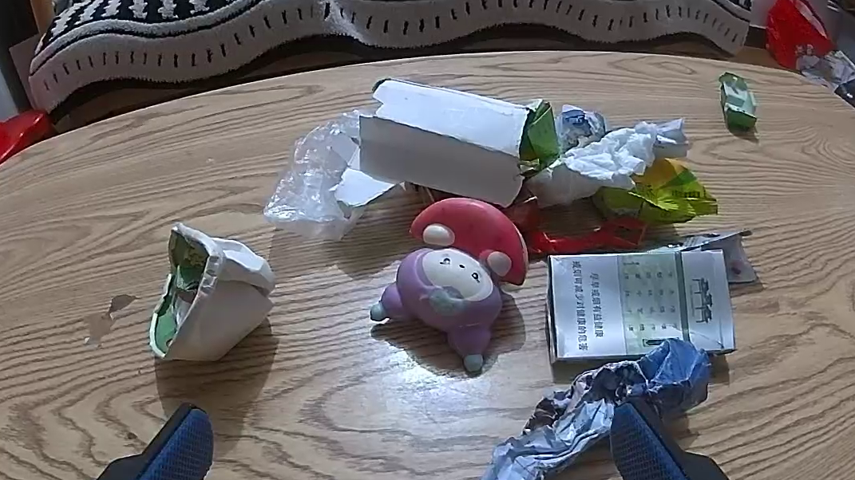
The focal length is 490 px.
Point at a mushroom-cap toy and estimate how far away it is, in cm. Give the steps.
Pixel: (451, 276)
Endpoints: (432, 327), (490, 206)
Apparent span = √((490 − 432)² + (327 − 206)²) = 134 px
Actual span ≈ 6.4 cm
Depth = focal length × actual span ÷ apparent span = 490 × 6.4 ÷ 134 = 23.4 cm
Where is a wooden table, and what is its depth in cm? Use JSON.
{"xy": [323, 468], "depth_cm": 20.5}
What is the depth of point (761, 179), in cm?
33.5
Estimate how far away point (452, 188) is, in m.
0.28
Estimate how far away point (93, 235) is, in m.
0.32
